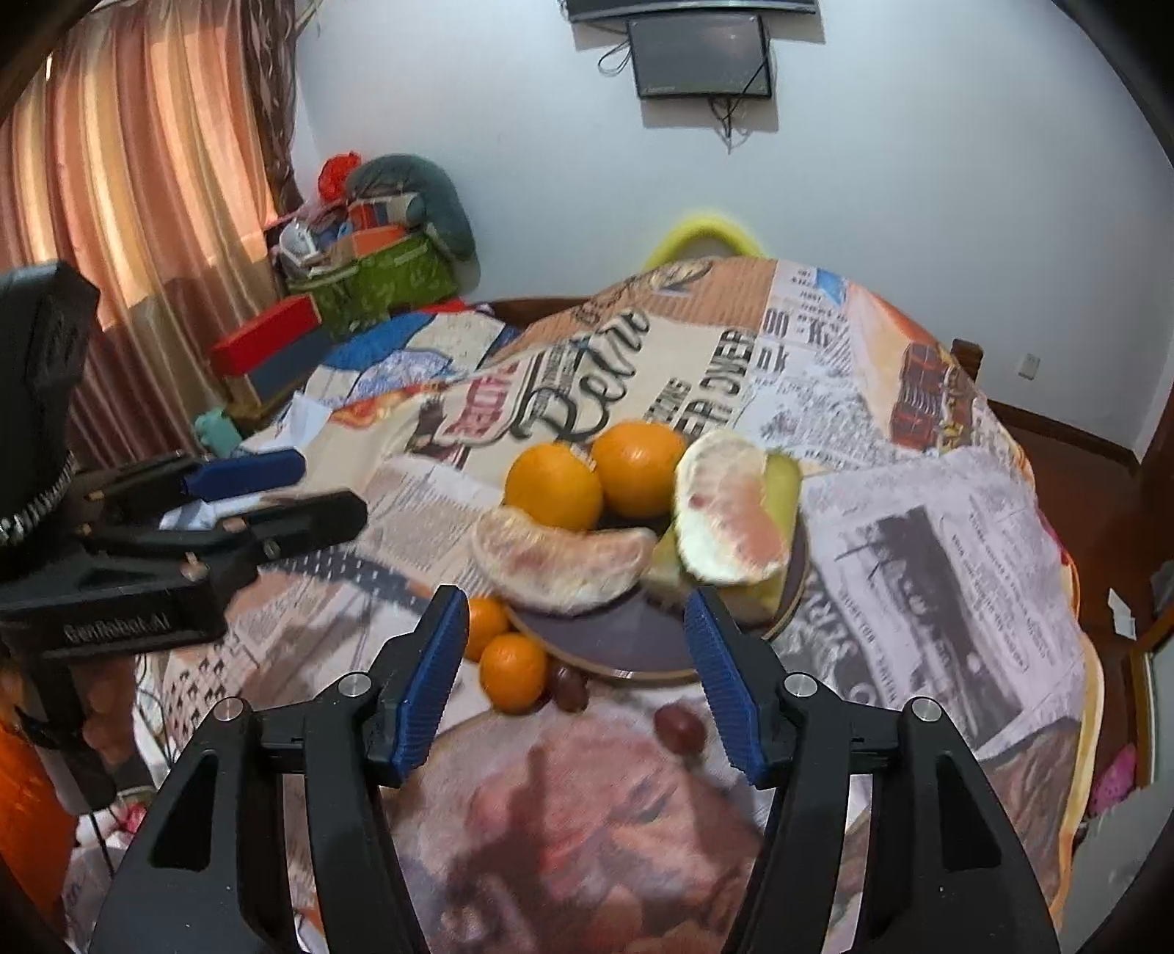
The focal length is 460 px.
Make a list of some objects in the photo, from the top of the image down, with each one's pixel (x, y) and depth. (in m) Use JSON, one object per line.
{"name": "red plastic bag", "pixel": [334, 173], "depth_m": 1.416}
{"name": "green storage bag", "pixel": [361, 294], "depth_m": 1.362}
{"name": "red box", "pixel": [290, 319], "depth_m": 0.921}
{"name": "red box", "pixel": [289, 367], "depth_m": 0.947}
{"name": "large orange fruit", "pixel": [636, 461], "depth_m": 0.265}
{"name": "large orange fruit", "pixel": [549, 483], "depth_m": 0.252}
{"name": "peeled pomelo segment", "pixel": [726, 534], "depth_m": 0.203}
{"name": "peeled pomelo segment", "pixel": [532, 565], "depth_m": 0.235}
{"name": "large orange fruit", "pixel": [489, 619], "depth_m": 0.226}
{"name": "dark round plate", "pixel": [631, 637], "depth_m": 0.227}
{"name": "large orange fruit", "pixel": [513, 666], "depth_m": 0.196}

